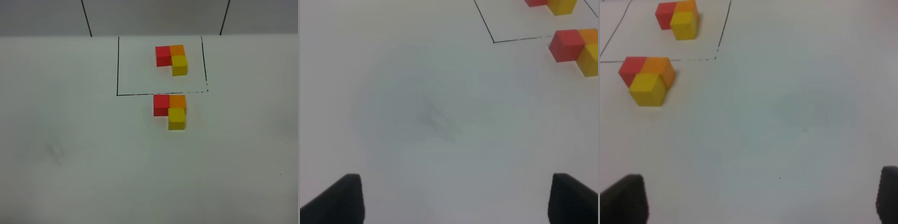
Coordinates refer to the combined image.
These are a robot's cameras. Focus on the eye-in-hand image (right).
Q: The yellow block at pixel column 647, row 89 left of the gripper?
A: Yes.
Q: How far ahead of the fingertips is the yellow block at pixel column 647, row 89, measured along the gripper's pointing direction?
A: 34.1 cm.
